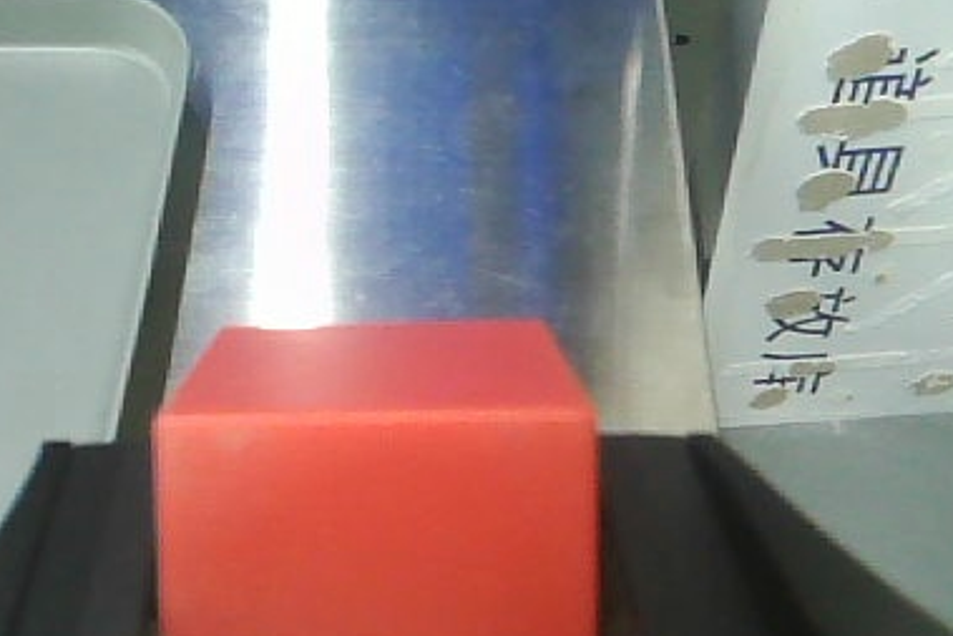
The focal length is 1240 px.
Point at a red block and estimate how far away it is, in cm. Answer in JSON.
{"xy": [378, 594], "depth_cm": 9.3}
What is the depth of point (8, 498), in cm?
28.8
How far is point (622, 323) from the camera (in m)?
0.312
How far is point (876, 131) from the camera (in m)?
0.869
